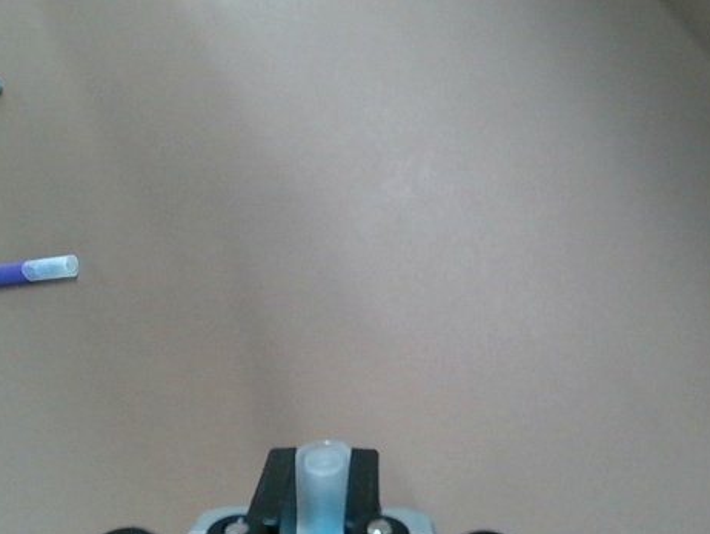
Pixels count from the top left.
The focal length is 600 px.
[request] Give the depth of point (34, 393) relative to the camera.
[reply] Relative to the camera, point (34, 393) sits at a depth of 0.406 m.
[request] Tell me the depth offset from point (478, 480) to point (189, 194).
[reply] How much farther point (189, 194) is than point (478, 480) from the camera: 0.095 m.
[request] the blue marker seen at (320, 517) further than 0.3 m from cam
Reply YES or NO.
[reply] NO.
[request] Which is closest to the camera between point (690, 363) and point (129, 170)?
[reply] In the depth comparison of point (690, 363) and point (129, 170), the closer one is point (690, 363).
[request] Looking at this photo, what's the depth of point (297, 159)?
[reply] The scene depth at point (297, 159) is 0.412 m.
[request] Camera-to-point (380, 362) range?
[reply] Measured from the camera, point (380, 362) is 0.360 m away.
